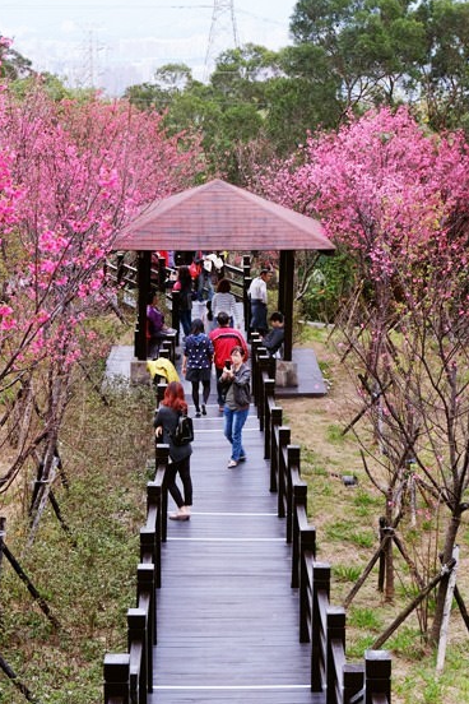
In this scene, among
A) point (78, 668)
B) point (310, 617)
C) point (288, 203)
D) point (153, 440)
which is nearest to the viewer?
point (310, 617)

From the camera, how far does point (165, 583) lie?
935 cm

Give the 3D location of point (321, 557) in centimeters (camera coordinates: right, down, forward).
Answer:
(104, 245, 1328)

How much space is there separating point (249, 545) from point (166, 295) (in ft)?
40.3

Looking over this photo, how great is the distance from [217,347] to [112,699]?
8260mm

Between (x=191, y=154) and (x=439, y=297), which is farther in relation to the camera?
(x=191, y=154)

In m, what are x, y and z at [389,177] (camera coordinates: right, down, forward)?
(3.07, -3.45, 22.25)

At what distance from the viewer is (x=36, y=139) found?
51.9 feet

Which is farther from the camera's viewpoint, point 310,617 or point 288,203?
point 288,203

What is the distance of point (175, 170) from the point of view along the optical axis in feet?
98.4

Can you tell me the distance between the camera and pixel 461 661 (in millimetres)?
10771

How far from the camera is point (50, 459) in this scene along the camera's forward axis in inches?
480

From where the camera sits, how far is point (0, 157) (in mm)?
9671

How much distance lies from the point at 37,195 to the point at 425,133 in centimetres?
2080

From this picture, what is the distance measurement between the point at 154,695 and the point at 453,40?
28.5 m

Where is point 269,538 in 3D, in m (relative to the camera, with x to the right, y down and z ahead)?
(0.33, 1.74, 10.39)

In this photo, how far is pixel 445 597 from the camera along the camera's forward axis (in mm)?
10660

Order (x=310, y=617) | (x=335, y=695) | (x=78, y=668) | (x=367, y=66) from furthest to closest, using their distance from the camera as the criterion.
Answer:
(x=367, y=66) → (x=78, y=668) → (x=310, y=617) → (x=335, y=695)

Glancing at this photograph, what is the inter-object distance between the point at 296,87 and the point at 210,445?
20733mm

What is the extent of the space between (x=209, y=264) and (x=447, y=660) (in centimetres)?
1254

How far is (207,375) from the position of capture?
1395cm

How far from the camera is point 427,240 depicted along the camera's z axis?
64.6 feet
